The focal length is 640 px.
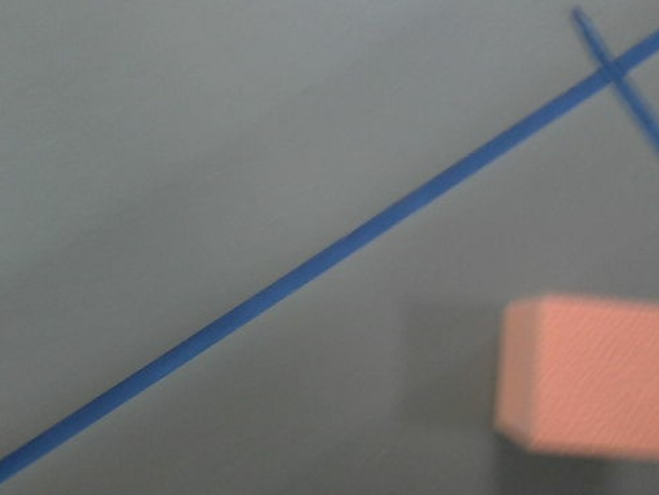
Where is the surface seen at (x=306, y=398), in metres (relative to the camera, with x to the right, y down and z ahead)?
(-0.011, 0.077, 0.321)

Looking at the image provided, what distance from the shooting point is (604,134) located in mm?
337

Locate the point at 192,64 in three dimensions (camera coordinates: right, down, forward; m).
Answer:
(-0.073, -0.098, 0.351)

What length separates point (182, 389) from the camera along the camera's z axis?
0.324m

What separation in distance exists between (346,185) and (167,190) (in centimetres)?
9.4

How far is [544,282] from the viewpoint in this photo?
326 mm

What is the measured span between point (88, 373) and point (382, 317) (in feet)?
0.498

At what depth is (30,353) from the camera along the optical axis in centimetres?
33.0

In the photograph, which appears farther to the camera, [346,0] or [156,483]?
[346,0]

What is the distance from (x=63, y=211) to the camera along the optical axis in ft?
1.117

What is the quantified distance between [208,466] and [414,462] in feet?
0.340

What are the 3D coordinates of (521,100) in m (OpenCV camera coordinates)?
(0.104, -0.079, 0.341)

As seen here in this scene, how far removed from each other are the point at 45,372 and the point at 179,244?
0.093 meters

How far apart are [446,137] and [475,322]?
0.099m

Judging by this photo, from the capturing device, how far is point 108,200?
340 mm

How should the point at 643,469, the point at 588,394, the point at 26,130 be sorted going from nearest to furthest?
the point at 588,394, the point at 643,469, the point at 26,130

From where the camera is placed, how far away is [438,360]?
0.322m

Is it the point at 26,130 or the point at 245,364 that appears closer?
the point at 245,364

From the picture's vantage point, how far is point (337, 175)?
1.110 ft

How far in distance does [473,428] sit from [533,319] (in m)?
0.075

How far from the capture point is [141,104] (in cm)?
34.8

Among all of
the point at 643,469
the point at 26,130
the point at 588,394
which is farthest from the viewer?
the point at 26,130

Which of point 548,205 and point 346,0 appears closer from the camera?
point 548,205
